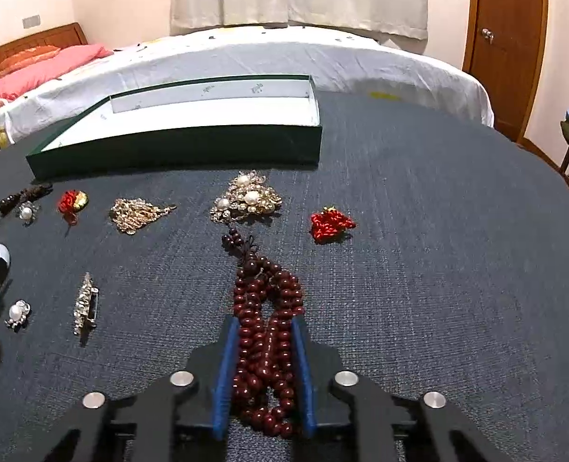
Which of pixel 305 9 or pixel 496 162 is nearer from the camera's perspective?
pixel 496 162

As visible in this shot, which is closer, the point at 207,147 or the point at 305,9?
the point at 207,147

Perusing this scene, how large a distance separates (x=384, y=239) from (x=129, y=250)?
0.530ft

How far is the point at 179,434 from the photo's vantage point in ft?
0.182

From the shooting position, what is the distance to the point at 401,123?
35.5 centimetres

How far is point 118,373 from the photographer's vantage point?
106 millimetres

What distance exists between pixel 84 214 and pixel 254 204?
0.469 ft

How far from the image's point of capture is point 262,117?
32.4 cm

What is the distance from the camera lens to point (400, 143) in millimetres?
294

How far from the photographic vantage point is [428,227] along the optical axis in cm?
18.6

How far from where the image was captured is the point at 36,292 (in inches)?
5.34

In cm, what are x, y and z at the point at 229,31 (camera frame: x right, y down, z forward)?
(-27.6, -110.7, 130.4)

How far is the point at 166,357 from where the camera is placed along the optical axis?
11.5 centimetres

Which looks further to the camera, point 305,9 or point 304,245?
point 305,9

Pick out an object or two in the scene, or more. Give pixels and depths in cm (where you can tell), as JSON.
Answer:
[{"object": "dark red bead bracelet", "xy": [265, 306]}, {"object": "crystal pin", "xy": [85, 303], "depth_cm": 12.7}, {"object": "small pearl brooch", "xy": [17, 313]}]

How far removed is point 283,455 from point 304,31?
167.8 centimetres

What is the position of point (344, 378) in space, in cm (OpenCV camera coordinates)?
(1.8, 4.2, 7.4)

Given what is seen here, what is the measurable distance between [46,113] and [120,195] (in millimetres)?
691
